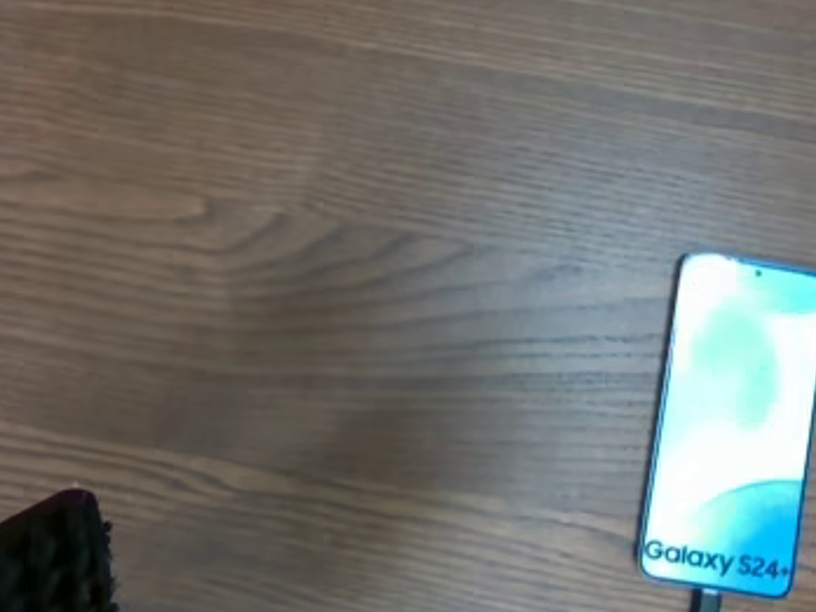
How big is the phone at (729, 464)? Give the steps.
Physical size ≈ 15.7 cm
Edges: (712, 589), (759, 264)
Size in pixels = sqrt((759 - 712)^2 + (589 - 264)^2) = 328 px
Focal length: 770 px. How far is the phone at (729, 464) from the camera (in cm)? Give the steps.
Distance = focal length * physical size / size in pixels = 770 * 15.7 / 328 = 36.9 cm
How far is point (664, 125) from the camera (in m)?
0.387
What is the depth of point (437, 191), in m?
0.379
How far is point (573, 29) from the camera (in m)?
0.389
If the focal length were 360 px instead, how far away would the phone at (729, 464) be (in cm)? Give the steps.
Distance = focal length * physical size / size in pixels = 360 * 15.7 / 328 = 17.2 cm
